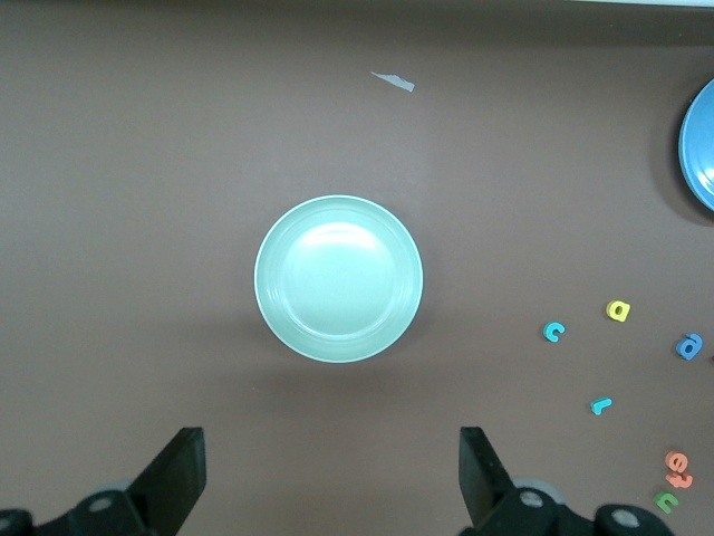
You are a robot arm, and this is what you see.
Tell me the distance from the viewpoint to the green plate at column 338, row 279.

roughly 52.6 centimetres

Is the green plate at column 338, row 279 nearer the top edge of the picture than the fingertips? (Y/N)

Y

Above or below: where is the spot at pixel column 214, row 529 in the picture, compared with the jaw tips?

below

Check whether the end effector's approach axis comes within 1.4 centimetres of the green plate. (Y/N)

N

